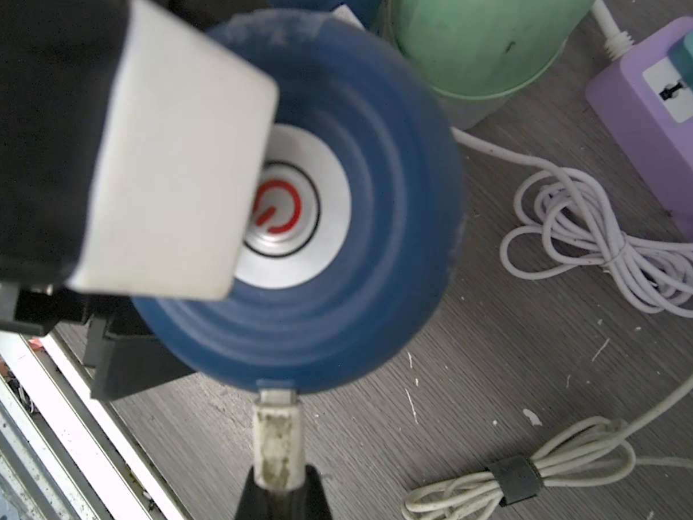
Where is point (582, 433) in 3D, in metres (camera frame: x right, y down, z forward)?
(0.139, 0.098, 0.255)

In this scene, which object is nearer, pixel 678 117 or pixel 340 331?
pixel 340 331

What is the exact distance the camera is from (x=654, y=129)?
0.247 metres

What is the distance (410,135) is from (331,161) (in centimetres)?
1.5

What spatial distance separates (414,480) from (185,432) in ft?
0.507

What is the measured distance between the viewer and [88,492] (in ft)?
0.813

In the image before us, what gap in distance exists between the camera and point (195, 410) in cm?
25.3

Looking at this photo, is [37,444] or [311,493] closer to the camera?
[311,493]

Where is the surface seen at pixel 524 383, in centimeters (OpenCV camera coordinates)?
(10.7, 7.2, 25.7)

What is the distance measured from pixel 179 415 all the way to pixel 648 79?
34.2 centimetres

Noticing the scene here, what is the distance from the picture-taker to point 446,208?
0.243ft

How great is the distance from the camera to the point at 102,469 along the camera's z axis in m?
0.249

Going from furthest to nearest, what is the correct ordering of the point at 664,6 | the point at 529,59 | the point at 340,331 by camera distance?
the point at 664,6
the point at 529,59
the point at 340,331

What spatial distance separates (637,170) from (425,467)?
0.217m

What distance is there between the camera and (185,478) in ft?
0.819

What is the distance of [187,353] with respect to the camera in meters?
0.074

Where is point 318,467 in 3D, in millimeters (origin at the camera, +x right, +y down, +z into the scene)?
(-20, 127, 251)

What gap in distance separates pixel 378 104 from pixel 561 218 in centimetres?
21.7

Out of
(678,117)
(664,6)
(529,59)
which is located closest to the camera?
(529,59)

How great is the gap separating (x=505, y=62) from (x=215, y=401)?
24.4cm

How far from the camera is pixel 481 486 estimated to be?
9.67 inches

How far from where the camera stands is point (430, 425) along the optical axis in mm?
254
